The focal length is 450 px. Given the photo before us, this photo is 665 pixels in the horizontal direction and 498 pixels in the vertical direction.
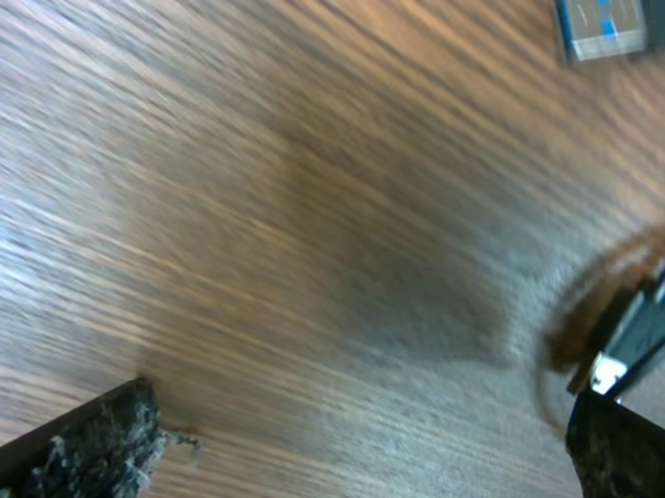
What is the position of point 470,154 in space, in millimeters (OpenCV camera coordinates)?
(27, -19, 87)

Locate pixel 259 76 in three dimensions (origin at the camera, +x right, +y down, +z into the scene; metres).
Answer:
(-0.012, -0.030, 0.079)

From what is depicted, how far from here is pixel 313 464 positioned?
0.112 meters

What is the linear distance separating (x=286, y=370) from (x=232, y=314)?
1.8cm

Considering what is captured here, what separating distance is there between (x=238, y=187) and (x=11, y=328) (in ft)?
0.173

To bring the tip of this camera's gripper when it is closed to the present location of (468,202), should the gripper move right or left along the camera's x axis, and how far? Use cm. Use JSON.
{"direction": "right", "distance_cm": 2.1}

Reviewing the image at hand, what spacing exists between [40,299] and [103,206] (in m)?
0.023

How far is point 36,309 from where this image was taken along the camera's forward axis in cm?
9.1

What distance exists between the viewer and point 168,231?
0.287ft

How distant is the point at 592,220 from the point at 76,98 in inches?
4.06

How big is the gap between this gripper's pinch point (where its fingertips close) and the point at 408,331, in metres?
0.019

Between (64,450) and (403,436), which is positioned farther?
(403,436)

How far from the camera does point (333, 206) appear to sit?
0.290ft

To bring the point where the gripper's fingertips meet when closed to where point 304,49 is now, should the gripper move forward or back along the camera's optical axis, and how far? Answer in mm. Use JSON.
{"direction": "back", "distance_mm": 17}

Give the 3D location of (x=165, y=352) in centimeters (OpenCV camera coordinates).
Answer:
(-3.5, 2.2, 9.7)

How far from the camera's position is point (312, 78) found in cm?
8.0

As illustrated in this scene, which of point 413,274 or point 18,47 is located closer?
point 18,47

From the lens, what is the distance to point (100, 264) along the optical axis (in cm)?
8.9

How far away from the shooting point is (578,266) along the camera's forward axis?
0.324 feet

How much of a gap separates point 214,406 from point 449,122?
79 millimetres

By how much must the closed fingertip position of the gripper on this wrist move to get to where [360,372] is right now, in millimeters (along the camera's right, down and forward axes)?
(0, -5, 8)

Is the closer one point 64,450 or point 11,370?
point 64,450

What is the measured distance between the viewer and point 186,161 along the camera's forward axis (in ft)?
0.272

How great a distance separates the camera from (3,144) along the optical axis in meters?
0.079
